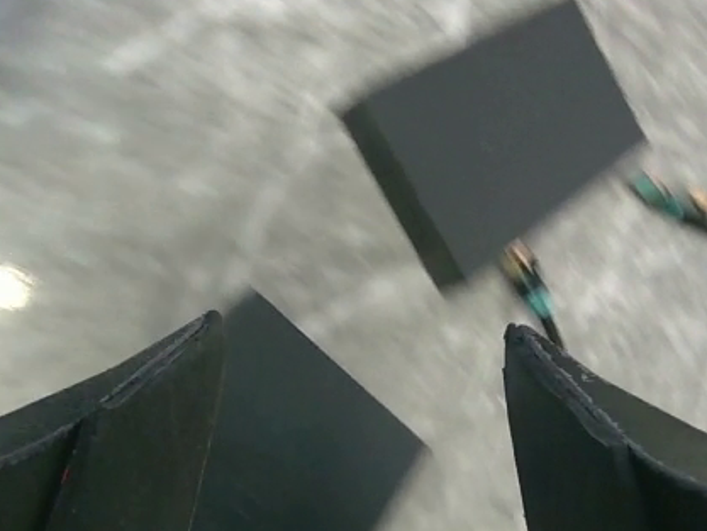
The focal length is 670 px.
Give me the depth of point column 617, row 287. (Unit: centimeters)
Approx. 37.2 centimeters
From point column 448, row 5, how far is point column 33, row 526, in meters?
Approx. 0.329 meters
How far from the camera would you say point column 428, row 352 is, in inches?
Approx. 12.1 inches
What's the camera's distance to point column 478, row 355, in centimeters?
Approx. 32.0 centimeters
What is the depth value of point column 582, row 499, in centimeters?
Approx. 9.0 centimeters
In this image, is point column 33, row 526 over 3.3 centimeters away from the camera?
Yes
